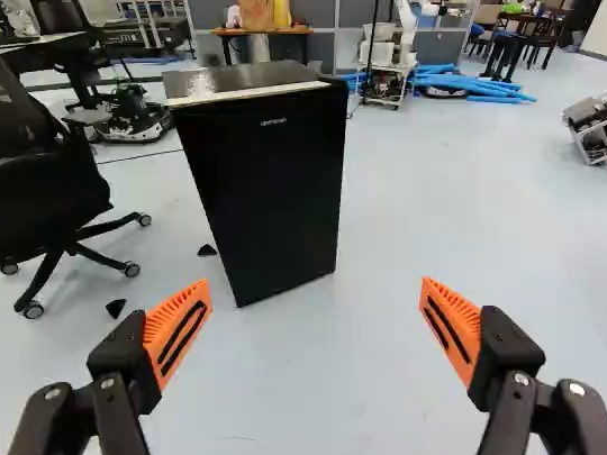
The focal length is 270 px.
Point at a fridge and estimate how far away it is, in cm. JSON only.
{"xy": [264, 189], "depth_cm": 79.2}
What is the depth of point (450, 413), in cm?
81.5
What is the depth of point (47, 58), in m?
1.744
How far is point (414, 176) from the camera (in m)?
1.865
